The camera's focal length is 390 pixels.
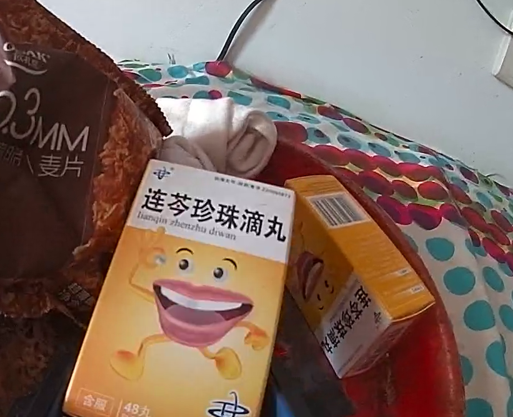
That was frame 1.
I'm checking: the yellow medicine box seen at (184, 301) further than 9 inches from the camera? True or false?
False.
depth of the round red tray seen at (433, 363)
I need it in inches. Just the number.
5.9
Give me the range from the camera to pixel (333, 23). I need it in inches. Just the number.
14.5
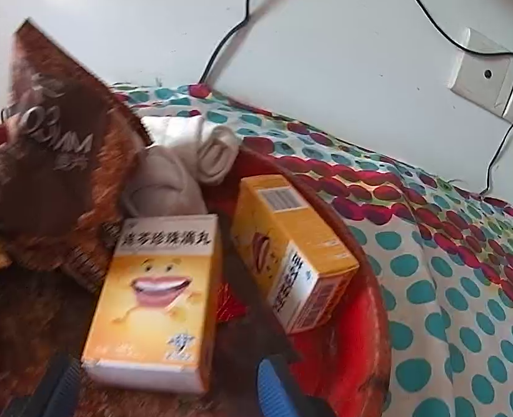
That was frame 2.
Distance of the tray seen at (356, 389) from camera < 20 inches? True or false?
True.
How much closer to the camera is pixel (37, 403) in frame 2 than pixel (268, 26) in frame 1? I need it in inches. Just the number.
12.3
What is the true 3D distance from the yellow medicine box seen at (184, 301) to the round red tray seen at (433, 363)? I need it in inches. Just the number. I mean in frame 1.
4.7
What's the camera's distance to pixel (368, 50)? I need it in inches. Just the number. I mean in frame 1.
14.9
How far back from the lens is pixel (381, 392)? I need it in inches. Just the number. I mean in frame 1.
6.5
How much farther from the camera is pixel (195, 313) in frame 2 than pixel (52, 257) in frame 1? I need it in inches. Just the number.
2.2
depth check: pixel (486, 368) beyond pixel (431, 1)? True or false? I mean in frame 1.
False.
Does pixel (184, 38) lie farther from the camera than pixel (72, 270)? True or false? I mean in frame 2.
True.
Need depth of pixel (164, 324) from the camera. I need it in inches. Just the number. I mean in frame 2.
5.9
